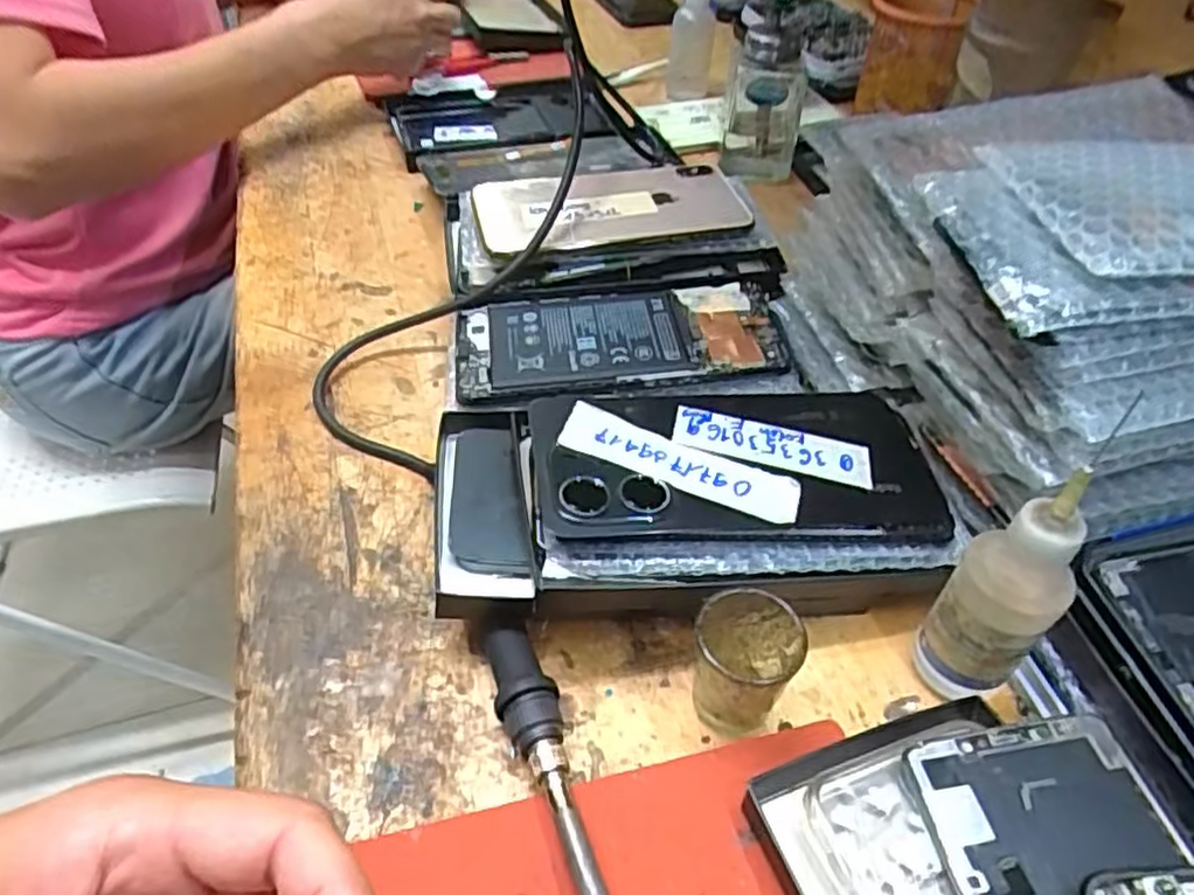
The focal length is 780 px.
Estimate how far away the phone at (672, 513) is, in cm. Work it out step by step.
Opposite edges: (535, 471), (933, 471)
Actual size across the line of sight ~ 15.9 cm
Apparent size = 933 - 535 = 398 px
Distance from the camera = focal length * actual size / apparent size = 780 * 15.9 / 398 = 31.2 cm
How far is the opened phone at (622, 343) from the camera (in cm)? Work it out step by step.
Opposite edges: (455, 360), (782, 330)
Actual size across the line of sight ~ 16.3 cm
Apparent size = sqrt((782 - 455)**2 + (360 - 330)**2) = 328 px
Distance from the camera = focal length * actual size / apparent size = 780 * 16.3 / 328 = 38.8 cm
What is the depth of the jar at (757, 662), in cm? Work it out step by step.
Opposite edges: (743, 587), (743, 736)
Actual size across the line of sight ~ 5.3 cm
Apparent size = 736 - 587 = 149 px
Distance from the camera = focal length * actual size / apparent size = 780 * 5.3 / 149 = 27.7 cm
